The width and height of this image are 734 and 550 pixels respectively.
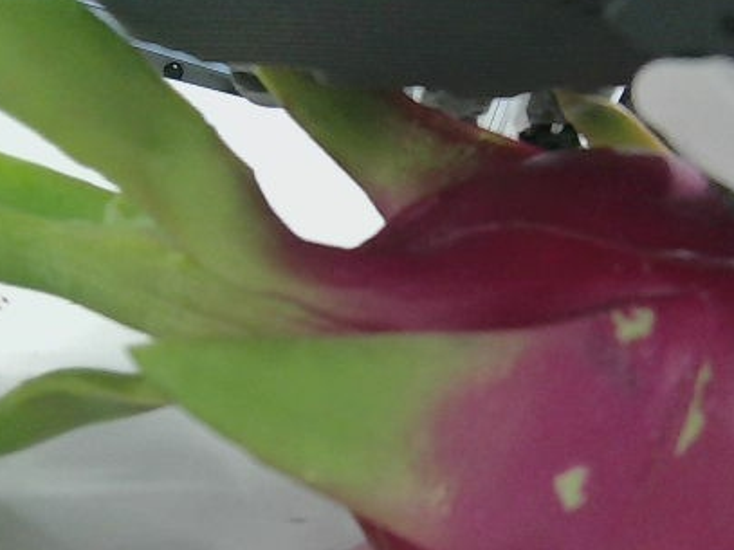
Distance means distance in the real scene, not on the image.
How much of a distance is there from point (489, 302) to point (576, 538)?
0.027 metres

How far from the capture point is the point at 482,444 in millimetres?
88

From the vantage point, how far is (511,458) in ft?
0.289

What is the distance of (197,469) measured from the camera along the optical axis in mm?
189

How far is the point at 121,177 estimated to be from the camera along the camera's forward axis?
3.84 inches

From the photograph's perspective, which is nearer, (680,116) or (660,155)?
(680,116)

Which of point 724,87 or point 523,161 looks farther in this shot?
point 523,161

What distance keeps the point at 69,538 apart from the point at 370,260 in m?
0.094

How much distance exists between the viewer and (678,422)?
8.6cm

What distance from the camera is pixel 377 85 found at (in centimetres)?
9.4

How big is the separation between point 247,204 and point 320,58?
0.065 feet

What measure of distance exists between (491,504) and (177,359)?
38mm

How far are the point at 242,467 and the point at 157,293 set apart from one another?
0.335 ft

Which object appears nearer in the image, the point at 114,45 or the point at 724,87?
the point at 724,87

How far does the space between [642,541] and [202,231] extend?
0.195 ft

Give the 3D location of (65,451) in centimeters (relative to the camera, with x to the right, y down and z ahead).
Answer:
(-6.5, 3.8, 18.0)

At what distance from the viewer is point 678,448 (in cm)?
8.6

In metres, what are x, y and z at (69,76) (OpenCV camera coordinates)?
(-0.033, -0.022, 0.093)

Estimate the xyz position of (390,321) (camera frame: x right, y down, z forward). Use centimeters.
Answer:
(0.3, 0.5, 9.6)

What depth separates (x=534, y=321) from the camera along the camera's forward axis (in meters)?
0.091

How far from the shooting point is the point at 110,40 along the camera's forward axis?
9.5cm
